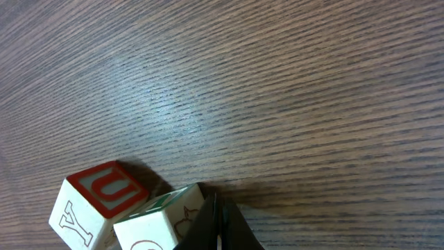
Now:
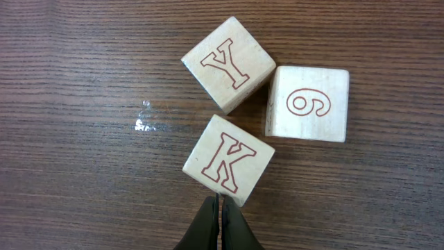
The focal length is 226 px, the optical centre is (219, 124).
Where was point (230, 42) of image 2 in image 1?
[70, 204]
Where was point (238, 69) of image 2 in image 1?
[83, 229]
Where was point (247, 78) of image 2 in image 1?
[91, 236]
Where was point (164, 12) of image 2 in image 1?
[61, 143]
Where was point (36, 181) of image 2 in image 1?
out of view
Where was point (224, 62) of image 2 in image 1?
[73, 223]
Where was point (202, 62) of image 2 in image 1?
[60, 224]
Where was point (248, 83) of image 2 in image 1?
[93, 240]
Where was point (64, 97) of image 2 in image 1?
[31, 225]
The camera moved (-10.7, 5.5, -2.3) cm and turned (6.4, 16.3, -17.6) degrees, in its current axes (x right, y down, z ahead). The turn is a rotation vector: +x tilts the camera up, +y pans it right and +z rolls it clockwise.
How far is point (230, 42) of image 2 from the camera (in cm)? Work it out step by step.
Match in image 1: (70, 204)
Lens distortion: small
Corrected for the turn = (70, 204) rotated by (-6.4, -16.3, 17.6) degrees = (-89, 184)
Shift in x = -89 - 230 = -319 px
Pixels from centre = -89 - 219 = -308 px
Depth = (focal length · move right - pixels from centre · move ahead) / shift = (226 · (-10.7) - (-308) · (-2.3)) / (-319) = (-2418.2 - 708.4) / (-319) = -3126.6 / (-319) = 9.8 cm
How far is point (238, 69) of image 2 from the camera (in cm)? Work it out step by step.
Match in image 1: (83, 229)
Lens distortion: small
Corrected for the turn = (83, 229) rotated by (-6.4, -16.3, 17.6) degrees = (-83, 222)
Shift in x = -83 - 238 = -321 px
Pixels from centre = -83 - 219 = -302 px
Depth = (focal length · move right - pixels from centre · move ahead) / shift = (226 · (-10.7) - (-302) · (-2.3)) / (-321) = (-2418.2 - 694.6) / (-321) = -3112.8 / (-321) = 9.7 cm
